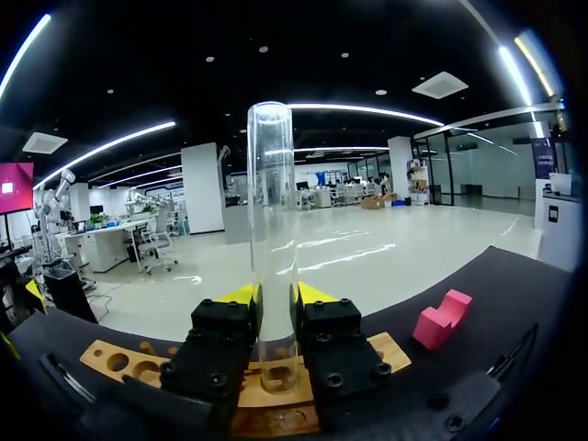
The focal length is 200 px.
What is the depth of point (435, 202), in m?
4.446
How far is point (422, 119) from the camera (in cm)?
357.4
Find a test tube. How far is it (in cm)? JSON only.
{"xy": [270, 149], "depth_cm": 8.6}
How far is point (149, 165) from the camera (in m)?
4.799
